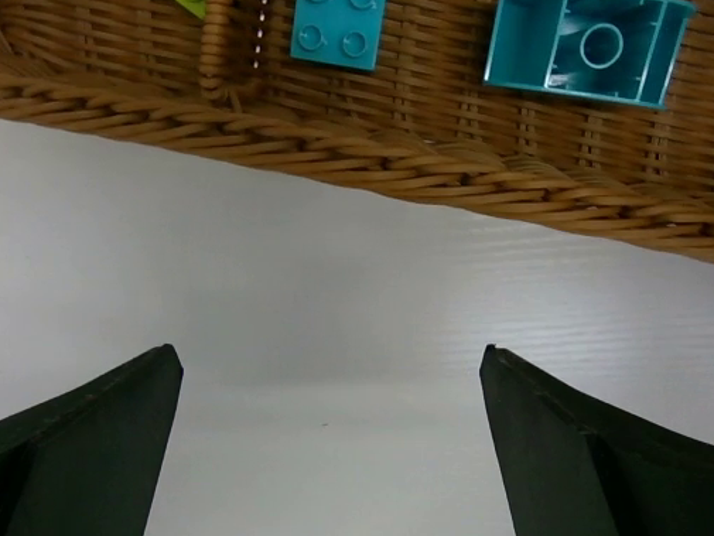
Comparing how far the surface at (697,210) and the surface at (542,95) are from the camera, the farther is the surface at (542,95).
As the crow flies, the surface at (205,430) to the surface at (697,210) is 237mm.
Seen from the camera, of the surface at (300,74) and the surface at (248,535) the further one is the surface at (248,535).
A straight line from the surface at (265,99) to the surface at (248,535) would be 227mm long.
From the surface at (542,95) to the surface at (300,74) it is 96mm.
Between the surface at (205,430) and the surface at (108,429), the object deeper in the scene is the surface at (205,430).
